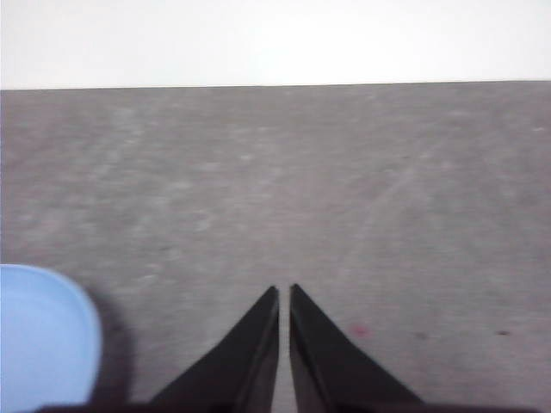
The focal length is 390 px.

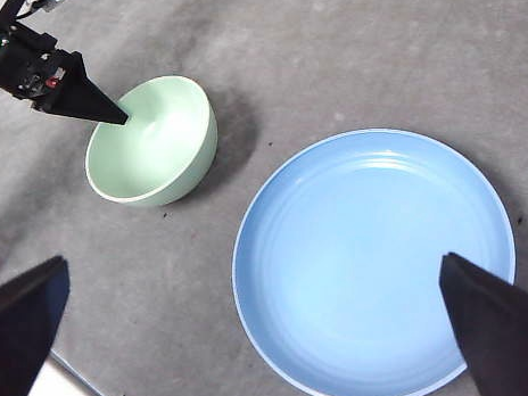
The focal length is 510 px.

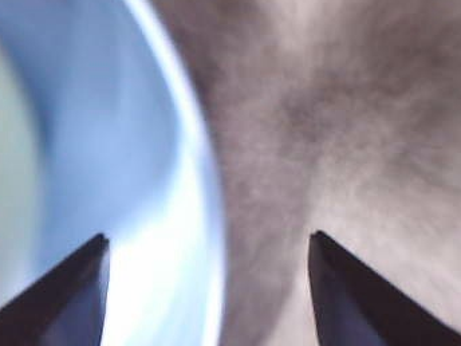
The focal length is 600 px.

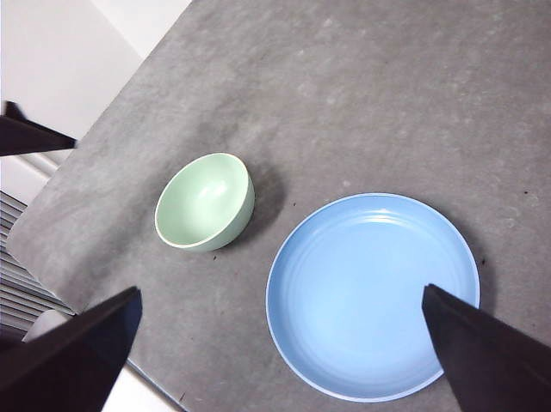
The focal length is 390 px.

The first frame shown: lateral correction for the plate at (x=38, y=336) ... Left 15 cm.
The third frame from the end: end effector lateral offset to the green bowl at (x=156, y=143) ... Left 10 cm.
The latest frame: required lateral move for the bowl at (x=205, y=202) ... Left.
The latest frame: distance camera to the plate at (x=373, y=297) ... 37 cm.
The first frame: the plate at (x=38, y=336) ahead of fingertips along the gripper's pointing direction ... 9 cm.
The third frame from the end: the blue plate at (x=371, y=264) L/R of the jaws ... Right.
